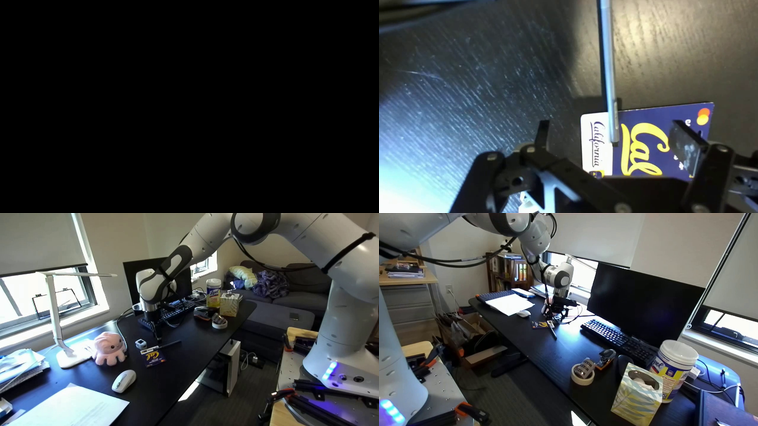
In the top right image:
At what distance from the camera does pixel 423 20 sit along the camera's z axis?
0.517 feet

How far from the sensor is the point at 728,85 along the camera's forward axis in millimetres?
213

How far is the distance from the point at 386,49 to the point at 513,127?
0.109 metres

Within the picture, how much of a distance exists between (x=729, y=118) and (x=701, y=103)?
42mm

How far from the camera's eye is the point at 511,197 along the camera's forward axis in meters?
0.223

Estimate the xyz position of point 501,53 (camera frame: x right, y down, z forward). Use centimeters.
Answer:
(-5.2, -4.1, 17.2)

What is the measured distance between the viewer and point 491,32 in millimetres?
166

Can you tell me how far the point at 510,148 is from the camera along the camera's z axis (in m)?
0.202

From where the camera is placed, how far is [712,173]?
89 mm

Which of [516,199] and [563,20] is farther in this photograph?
[516,199]

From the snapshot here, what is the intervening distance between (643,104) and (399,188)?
0.780ft

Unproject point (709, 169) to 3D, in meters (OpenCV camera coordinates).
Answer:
(0.059, 0.026, 0.092)

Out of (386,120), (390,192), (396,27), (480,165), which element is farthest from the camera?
(390,192)

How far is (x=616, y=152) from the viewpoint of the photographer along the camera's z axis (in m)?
0.218

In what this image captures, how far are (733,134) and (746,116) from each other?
0.022 meters

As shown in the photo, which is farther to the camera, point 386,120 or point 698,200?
point 386,120

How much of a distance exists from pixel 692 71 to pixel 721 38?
36 millimetres

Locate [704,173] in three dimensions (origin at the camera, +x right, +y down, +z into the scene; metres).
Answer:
(0.056, 0.028, 0.089)

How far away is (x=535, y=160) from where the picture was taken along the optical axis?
4.20 inches

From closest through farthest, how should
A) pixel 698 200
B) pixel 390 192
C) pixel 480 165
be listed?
pixel 698 200 → pixel 480 165 → pixel 390 192

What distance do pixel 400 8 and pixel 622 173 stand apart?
0.762 ft

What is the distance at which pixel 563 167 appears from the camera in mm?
94

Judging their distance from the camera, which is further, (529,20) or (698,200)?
(529,20)
